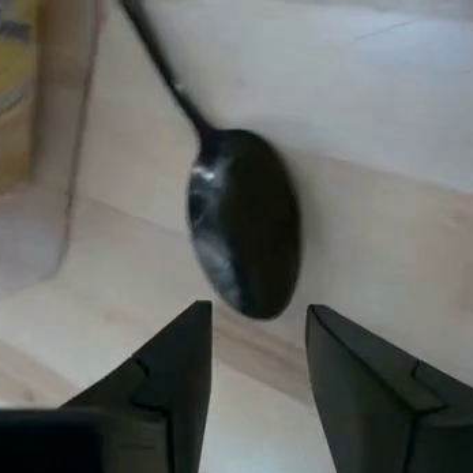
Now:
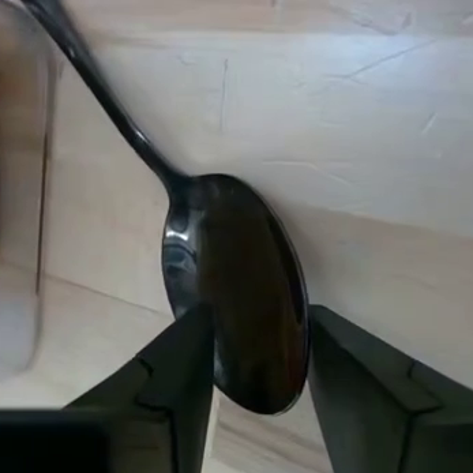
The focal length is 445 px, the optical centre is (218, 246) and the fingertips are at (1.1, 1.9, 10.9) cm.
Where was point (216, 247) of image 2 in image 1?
[237, 187]
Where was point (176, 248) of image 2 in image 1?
[201, 183]
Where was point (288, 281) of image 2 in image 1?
[290, 216]
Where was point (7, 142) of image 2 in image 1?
[52, 77]
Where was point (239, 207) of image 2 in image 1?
[259, 159]
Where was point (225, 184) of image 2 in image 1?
[248, 140]
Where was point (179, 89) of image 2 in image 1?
[212, 43]
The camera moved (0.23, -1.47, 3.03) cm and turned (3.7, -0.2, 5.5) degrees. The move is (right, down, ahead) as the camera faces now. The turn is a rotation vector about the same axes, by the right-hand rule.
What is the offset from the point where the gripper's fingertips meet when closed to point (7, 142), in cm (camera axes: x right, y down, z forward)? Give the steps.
Same point in image 1: (52, 77)
Lens distortion: small
Without the rotation = (52, 77) rotated by (-3.7, 0.2, -5.5) degrees = (43, 125)
Disparity in x = 43 - 7 = 36 px
Pixels from centre = 43 - 218 = -175 px
Depth = (focal length * move right - pixels from centre * move ahead) / disparity = (445 * 0.23 - (-175) * 3.03) / 36 = (102.35 - (-530.25)) / 36 = 632.6 / 36 = 17.6 cm
Right of the camera = (x - centre x) * depth / focal length = (7 - 218) * 17.6 / 445 = -8.3 cm
Down from the camera = (y - centre y) * depth / focal length = (142 - 246) * 17.6 / 445 = -4.1 cm
From the fingertips = (right, down, depth) - fingertips = (-8.3, -4.1, 17.6) - (1.1, 1.9, 10.9) = (-9.4, -6.0, 6.7) cm
Would closing now pinch that exact spot? no
